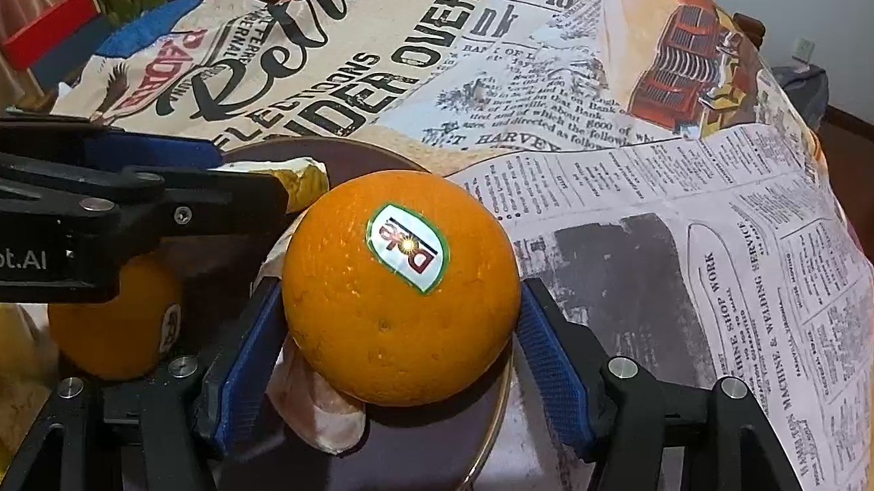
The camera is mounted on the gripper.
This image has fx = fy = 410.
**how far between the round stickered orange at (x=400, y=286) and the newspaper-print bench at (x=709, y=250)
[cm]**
It comes to 15.0 cm.

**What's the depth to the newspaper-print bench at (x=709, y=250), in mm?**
Maybe 144 mm.

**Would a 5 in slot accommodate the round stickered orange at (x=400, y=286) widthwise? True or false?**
true

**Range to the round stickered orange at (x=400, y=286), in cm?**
Depth: 8.8 cm.

